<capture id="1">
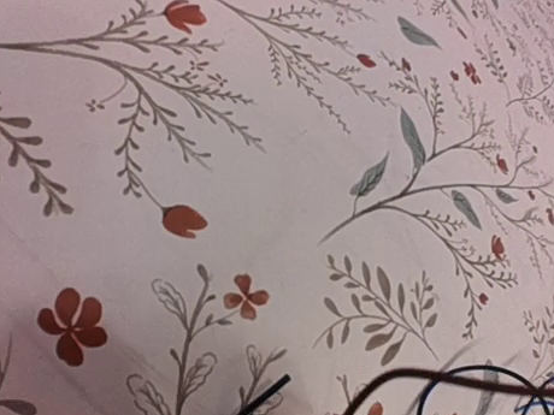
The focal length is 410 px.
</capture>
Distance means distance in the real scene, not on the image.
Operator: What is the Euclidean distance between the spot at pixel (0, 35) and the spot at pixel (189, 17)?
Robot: roughly 0.064m
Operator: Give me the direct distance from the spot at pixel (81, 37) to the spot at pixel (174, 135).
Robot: roughly 0.044m
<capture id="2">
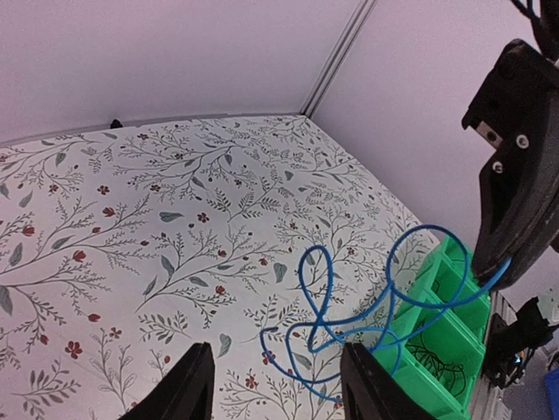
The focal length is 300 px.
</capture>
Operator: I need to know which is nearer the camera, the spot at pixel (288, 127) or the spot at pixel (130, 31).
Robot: the spot at pixel (130, 31)
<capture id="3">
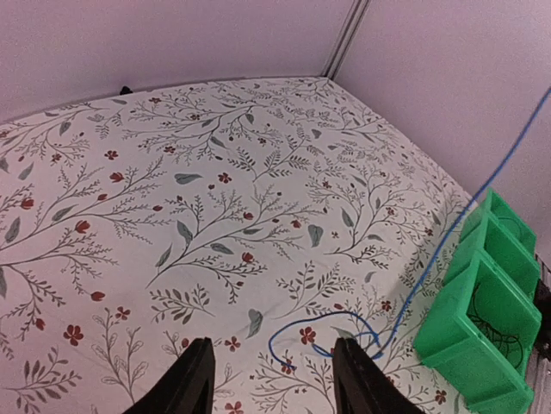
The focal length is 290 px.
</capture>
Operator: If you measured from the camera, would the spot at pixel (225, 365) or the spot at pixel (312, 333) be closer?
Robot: the spot at pixel (225, 365)
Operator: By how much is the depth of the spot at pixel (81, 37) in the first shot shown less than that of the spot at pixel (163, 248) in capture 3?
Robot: 0.148m
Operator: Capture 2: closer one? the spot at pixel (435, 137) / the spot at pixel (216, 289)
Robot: the spot at pixel (216, 289)
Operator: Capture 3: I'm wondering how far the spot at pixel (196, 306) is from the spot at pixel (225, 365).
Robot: roughly 0.055m
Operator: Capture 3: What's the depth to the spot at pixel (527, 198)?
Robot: roughly 0.498m
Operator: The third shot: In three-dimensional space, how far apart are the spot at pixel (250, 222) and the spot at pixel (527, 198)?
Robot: roughly 0.635m
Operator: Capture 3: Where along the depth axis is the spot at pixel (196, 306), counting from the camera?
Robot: roughly 0.231m
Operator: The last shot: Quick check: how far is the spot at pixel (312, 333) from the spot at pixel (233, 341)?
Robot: roughly 0.073m
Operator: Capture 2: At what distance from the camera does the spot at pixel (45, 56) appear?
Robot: roughly 0.298m
